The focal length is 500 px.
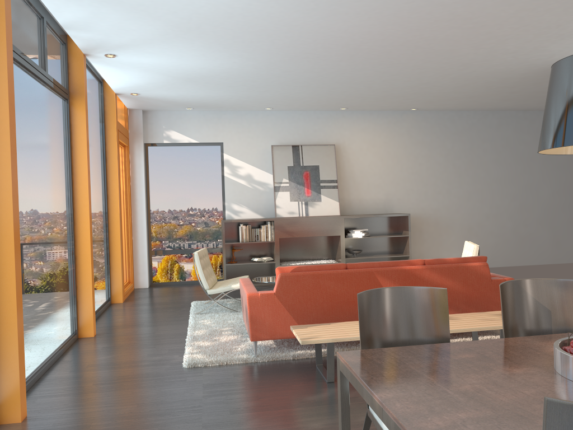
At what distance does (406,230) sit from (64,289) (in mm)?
6000

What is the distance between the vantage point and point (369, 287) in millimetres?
4548

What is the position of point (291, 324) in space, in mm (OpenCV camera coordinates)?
(43, 1031, 4500)

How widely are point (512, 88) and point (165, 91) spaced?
545 centimetres

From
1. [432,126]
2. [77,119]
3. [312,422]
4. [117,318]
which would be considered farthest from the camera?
[432,126]

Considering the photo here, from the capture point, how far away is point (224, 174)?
9.16 meters

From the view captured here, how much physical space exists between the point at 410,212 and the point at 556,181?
324 centimetres

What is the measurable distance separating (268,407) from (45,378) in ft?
6.78

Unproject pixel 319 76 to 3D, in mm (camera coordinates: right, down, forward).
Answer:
(451, -1842, 6840)

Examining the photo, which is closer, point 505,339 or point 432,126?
point 505,339

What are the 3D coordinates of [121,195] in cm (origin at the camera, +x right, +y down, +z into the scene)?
(-276, -26, 828)

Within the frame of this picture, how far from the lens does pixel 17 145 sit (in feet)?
13.0

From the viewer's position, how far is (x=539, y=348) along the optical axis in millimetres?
2310

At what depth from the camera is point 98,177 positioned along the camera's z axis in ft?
22.8

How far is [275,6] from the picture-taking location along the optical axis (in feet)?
14.2

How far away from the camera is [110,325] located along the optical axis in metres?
6.07

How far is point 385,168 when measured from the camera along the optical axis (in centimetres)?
962

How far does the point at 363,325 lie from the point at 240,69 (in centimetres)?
463

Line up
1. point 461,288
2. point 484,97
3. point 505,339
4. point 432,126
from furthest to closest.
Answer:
point 432,126
point 484,97
point 461,288
point 505,339

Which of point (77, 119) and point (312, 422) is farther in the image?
point (77, 119)

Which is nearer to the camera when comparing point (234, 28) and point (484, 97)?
point (234, 28)

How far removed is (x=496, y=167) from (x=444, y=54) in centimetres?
477

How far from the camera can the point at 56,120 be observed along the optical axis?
200 inches
